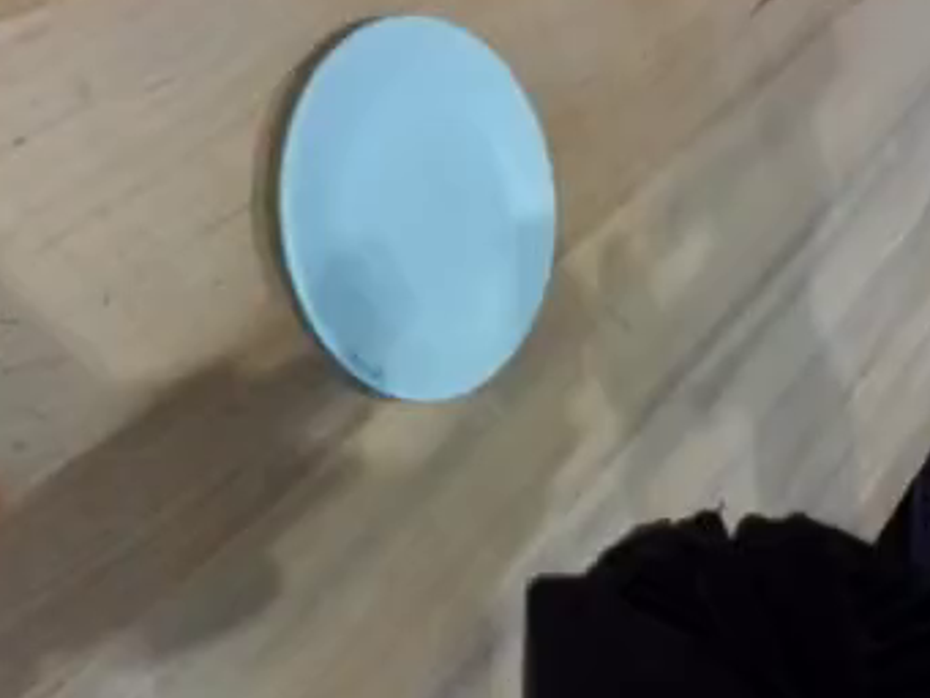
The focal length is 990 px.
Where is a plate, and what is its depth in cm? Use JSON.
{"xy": [415, 167], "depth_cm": 30.2}
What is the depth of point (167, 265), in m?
0.251
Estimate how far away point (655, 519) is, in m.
0.438
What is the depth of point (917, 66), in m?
0.585
